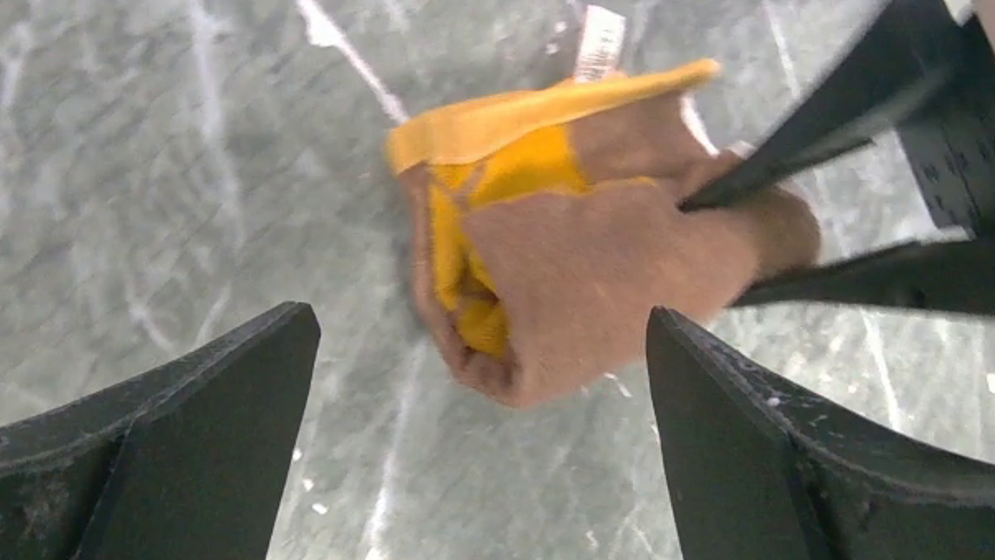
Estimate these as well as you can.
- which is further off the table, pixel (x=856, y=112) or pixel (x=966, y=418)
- Pixel (x=856, y=112).
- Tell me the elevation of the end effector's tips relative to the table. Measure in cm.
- 10.6 cm.
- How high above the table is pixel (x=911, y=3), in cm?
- 14.3 cm.
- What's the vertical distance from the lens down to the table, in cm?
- 24.6 cm.
